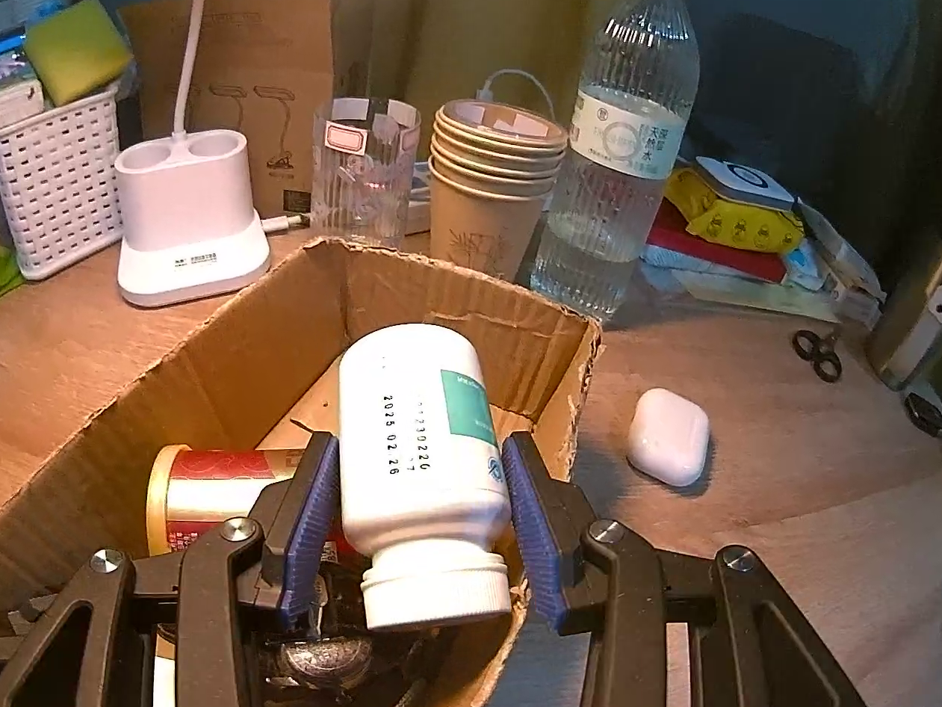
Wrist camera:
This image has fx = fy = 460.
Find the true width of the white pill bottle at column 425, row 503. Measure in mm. Probably around 37 mm.
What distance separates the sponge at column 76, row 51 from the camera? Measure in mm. 189 mm.
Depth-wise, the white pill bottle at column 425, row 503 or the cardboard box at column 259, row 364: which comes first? The white pill bottle is closer to the camera.
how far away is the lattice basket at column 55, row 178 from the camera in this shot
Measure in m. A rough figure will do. That's 0.22 m.
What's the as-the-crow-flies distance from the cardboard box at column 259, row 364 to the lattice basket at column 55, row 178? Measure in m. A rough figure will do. The distance is about 0.21 m.
